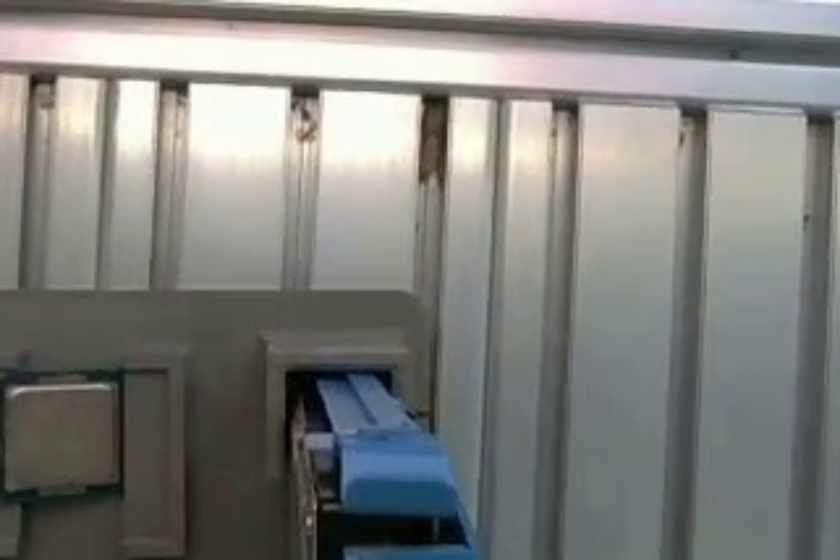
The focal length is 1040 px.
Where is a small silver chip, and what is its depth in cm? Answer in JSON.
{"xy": [58, 425], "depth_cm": 29.6}
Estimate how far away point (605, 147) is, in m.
0.32
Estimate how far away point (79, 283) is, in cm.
31.5
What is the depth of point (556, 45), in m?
0.32
